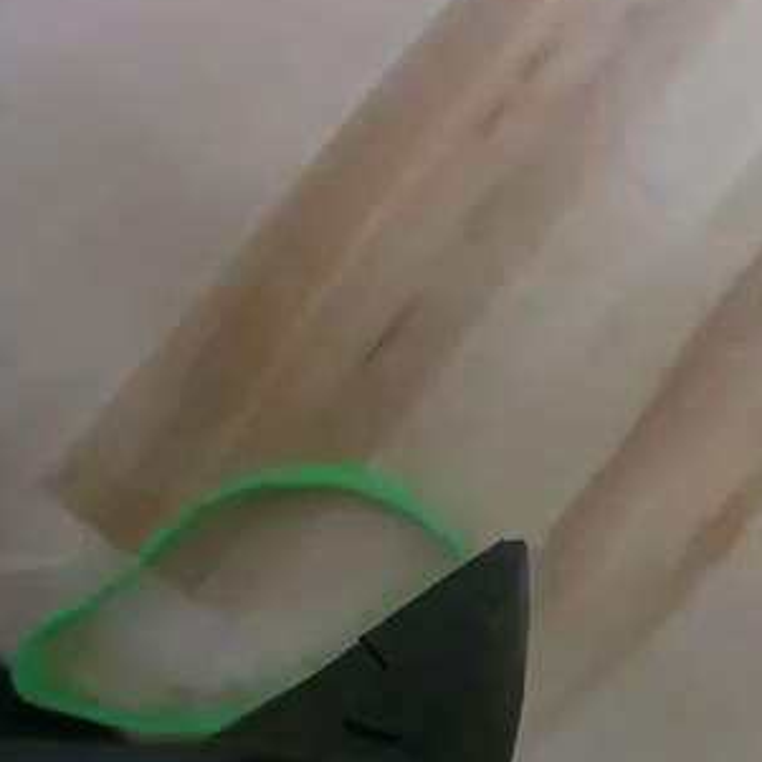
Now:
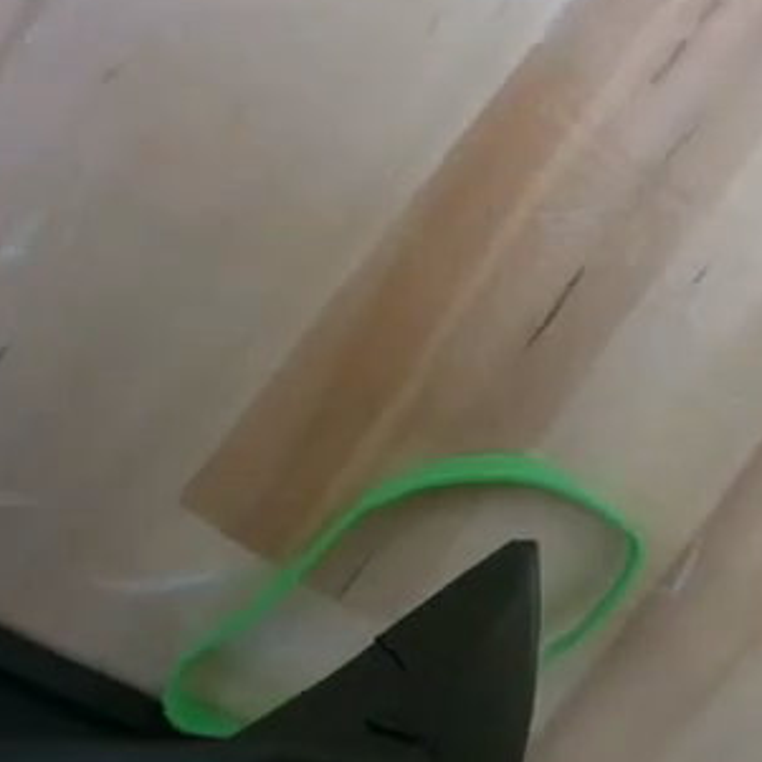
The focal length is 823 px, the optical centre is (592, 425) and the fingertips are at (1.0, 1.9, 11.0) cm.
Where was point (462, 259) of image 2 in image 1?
[305, 282]
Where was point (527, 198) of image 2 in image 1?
[362, 233]
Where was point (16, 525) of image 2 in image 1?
out of view
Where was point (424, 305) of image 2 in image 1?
[270, 321]
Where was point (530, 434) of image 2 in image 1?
[367, 447]
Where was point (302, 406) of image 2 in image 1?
[156, 407]
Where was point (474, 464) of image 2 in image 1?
[314, 472]
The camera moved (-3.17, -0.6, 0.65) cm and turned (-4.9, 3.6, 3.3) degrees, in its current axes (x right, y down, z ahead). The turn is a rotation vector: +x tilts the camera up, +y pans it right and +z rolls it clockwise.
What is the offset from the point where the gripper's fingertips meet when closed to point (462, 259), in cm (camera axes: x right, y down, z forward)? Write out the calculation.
Same point in image 1: (305, 282)
Lens distortion: small
Corrected for the turn = (305, 282) rotated by (4.9, -3.6, -3.3) degrees = (229, 223)
Shift in x = 229 - 462 = -233 px
Pixels from centre = 229 - 592 = -363 px
Depth = (focal length * move right - pixels from centre * move ahead) / shift = (823 * (-3.17) - (-363) * 0.65) / (-233) = (-2608.91 - (-235.95)) / (-233) = -2372.96 / (-233) = 10.2 cm
Right of the camera = (x - centre x) * depth / focal length = (462 - 592) * 10.2 / 823 = -1.6 cm
Down from the camera = (y - centre y) * depth / focal length = (259 - 425) * 10.2 / 823 = -2.1 cm
Offset = (right, down, depth) - fingertips = (-1.6, -2.1, 10.2) - (1.0, 1.9, 11.0) = (-2.6, -4.0, -0.8) cm
Would closing now pinch that exact spot? no
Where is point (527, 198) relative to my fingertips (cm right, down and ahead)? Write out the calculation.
Same point in image 1: (362, 233)
Lens distortion: small
Corrected for the turn = (362, 233) rotated by (4.9, -3.6, -3.3) degrees = (286, 168)
Shift in x = 286 - 527 = -241 px
Pixels from centre = 286 - 592 = -306 px
Depth = (focal length * move right - pixels from centre * move ahead) / shift = (823 * (-3.17) - (-306) * 0.65) / (-241) = (-2608.91 - (-198.9)) / (-241) = -2410.01 / (-241) = 10.0 cm
Right of the camera = (x - centre x) * depth / focal length = (527 - 592) * 10.0 / 823 = -0.8 cm
Down from the camera = (y - centre y) * depth / focal length = (198 - 425) * 10.0 / 823 = -2.8 cm
Offset = (right, down, depth) - fingertips = (-0.8, -2.8, 10.0) - (1.0, 1.9, 11.0) = (-1.8, -4.7, -1.0) cm
Would closing now pinch that exact spot? no
